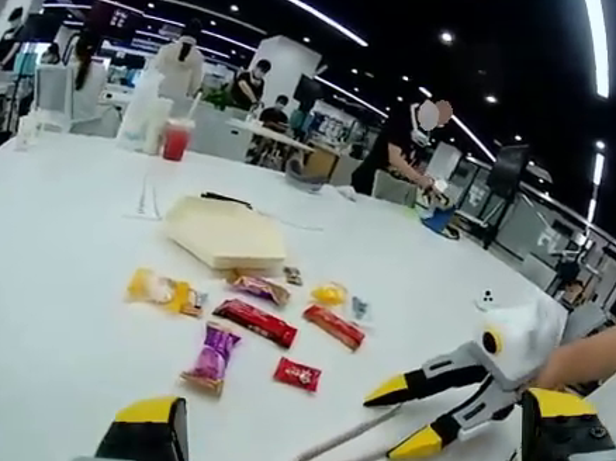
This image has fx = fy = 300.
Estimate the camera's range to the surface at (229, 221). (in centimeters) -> Somewhere near 54.3 centimeters.
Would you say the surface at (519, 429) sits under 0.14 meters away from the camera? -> nope
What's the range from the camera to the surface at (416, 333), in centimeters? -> Roughly 43.2 centimeters.
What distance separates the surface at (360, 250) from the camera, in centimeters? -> Approximately 70.5 centimeters.
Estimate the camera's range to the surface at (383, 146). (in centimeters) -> Approximately 166.3 centimeters.
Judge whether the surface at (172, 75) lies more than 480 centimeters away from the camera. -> nope
